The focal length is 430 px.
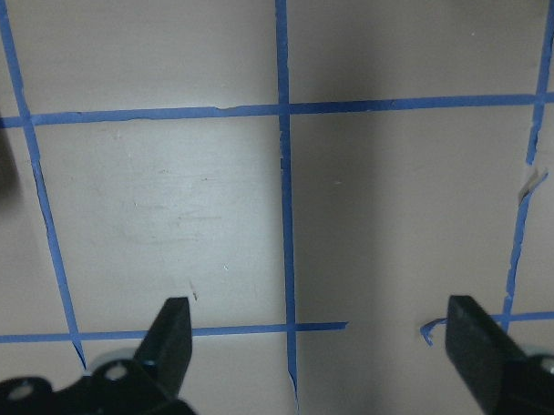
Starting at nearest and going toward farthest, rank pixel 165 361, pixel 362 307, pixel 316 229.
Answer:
pixel 165 361, pixel 316 229, pixel 362 307

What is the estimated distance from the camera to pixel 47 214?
43.4 cm

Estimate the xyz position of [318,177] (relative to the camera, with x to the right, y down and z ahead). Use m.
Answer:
(0.041, -0.029, 0.420)

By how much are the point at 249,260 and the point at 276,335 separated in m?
0.098

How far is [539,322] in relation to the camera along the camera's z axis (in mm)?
475

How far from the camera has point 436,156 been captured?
0.412 m

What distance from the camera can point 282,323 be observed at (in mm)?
477

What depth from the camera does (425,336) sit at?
482mm

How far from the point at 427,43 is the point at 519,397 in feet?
1.169

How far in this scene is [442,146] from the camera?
40.8 centimetres

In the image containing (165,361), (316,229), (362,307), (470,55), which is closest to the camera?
(165,361)

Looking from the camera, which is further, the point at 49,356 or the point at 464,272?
the point at 49,356

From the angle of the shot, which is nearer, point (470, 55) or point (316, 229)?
point (470, 55)

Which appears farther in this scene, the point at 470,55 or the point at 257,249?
the point at 257,249

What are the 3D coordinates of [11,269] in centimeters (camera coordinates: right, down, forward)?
(-28.0, 6.6, 45.5)

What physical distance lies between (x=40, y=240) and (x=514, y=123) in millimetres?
485

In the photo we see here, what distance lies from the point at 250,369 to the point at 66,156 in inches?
12.00

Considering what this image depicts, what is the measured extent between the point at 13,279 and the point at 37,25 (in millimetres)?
261

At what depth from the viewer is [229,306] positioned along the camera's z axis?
0.470 meters

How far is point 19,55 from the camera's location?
0.383m

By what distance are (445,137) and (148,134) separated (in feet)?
0.928

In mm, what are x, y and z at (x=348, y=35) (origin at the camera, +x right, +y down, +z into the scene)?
(64, -153, 375)

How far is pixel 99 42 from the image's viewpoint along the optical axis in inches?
14.90
